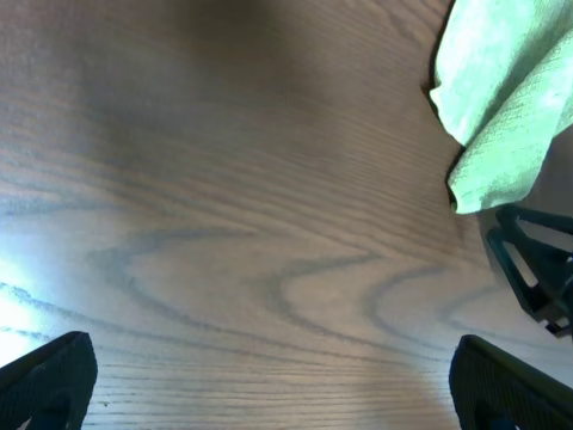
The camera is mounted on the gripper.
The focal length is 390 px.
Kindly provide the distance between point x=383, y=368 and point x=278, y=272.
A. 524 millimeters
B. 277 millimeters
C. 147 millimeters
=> C
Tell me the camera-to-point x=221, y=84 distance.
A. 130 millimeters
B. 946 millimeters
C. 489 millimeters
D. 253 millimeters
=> D
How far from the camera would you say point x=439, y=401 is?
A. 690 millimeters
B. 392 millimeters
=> B
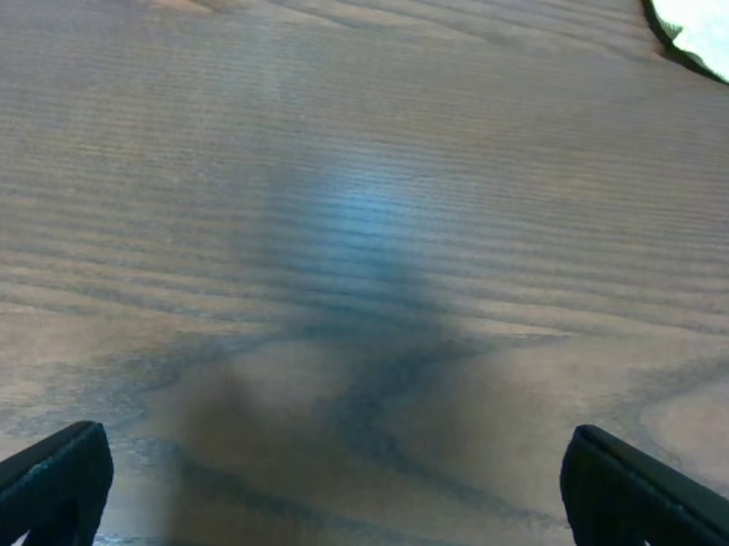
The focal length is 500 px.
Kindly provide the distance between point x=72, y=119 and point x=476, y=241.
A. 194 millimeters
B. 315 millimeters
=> A
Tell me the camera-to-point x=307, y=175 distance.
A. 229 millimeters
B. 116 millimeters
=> A
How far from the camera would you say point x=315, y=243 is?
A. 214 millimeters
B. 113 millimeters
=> A
